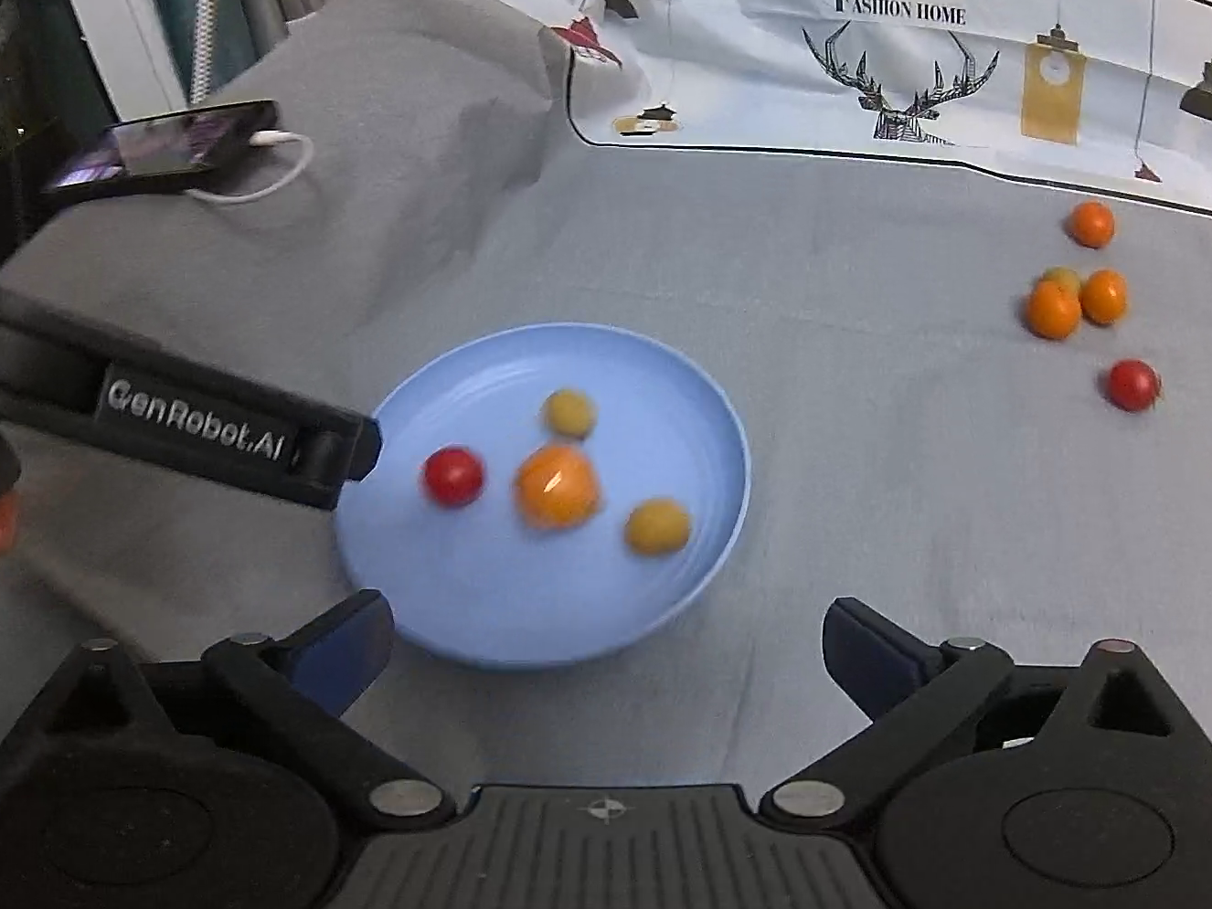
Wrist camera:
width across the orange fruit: 1.6 inches
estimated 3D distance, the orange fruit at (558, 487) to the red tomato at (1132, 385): 13.5 inches
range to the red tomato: 12.7 inches
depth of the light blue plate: 14.3 inches
